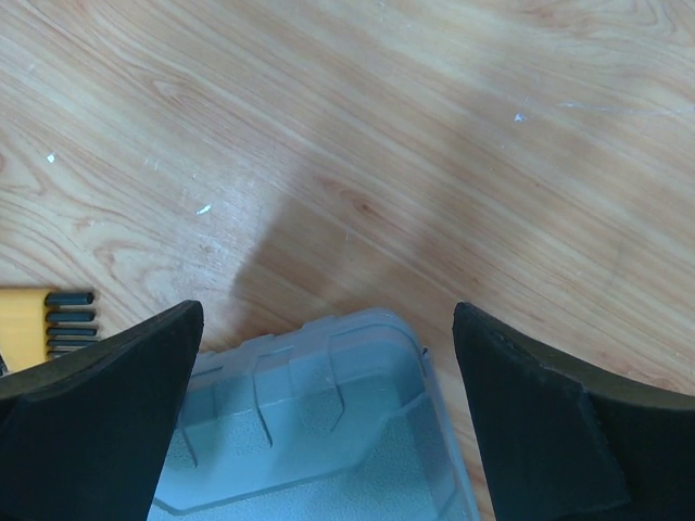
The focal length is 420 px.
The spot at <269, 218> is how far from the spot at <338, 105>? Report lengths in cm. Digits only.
5.1

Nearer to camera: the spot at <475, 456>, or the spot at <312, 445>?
spot at <312, 445>

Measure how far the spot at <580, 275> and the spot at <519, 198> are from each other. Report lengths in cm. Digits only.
4.0

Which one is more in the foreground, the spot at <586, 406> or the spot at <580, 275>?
spot at <586, 406>

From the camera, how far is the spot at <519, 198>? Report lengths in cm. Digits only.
16.3

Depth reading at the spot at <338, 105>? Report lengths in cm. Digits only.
15.9

